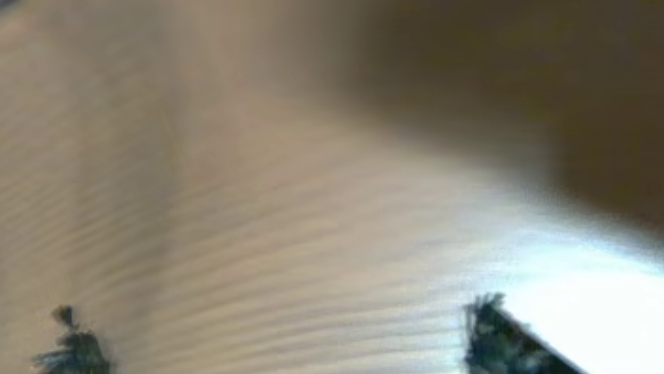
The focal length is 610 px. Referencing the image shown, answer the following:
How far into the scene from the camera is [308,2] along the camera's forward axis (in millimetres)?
140

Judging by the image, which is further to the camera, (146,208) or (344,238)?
(146,208)

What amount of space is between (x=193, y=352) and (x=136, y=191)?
5.1cm

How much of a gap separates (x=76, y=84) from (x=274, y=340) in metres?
0.099

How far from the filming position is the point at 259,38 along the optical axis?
0.148 metres

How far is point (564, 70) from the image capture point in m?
0.118

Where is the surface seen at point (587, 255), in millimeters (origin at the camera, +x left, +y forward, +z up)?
(-49, 124, -13)

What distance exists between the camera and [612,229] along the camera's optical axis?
12.1 cm

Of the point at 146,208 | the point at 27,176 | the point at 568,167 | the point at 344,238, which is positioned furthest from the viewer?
the point at 27,176

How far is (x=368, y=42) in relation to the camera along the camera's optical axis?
5.32 inches

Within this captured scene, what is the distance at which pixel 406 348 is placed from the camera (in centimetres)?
14.8

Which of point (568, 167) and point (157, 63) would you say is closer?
point (568, 167)

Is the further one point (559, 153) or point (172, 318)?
point (172, 318)

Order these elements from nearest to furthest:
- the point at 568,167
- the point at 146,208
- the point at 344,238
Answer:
the point at 568,167, the point at 344,238, the point at 146,208

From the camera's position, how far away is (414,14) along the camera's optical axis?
0.129m

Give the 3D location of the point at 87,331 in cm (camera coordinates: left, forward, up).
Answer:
(8.5, 20.8, -5.0)

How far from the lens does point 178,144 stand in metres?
0.169

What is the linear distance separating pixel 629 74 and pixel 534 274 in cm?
4.3

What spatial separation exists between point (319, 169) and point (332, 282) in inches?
1.12

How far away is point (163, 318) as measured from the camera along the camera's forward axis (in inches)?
7.36

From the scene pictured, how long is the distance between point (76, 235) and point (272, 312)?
0.262 ft

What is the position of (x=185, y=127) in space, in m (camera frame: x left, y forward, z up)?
(0.041, 0.166, 0.016)

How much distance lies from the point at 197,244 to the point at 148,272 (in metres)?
0.025
